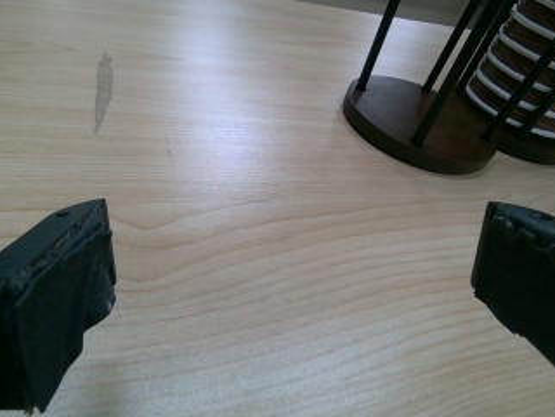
Question: What's the depth to point (236, 84)?
[A] 6.0 inches [B] 17.4 inches [C] 10.3 inches [D] 3.6 inches
Answer: [C] 10.3 inches

Question: how far point (212, 58) from point (337, 82)
[A] 2.0 inches [B] 3.9 inches [C] 7.8 inches [D] 1.0 inches
Answer: [B] 3.9 inches

Question: For this photo, is point (297, 181) or point (212, 58) closer to the camera?
[A] point (297, 181) [B] point (212, 58)
Answer: [A] point (297, 181)

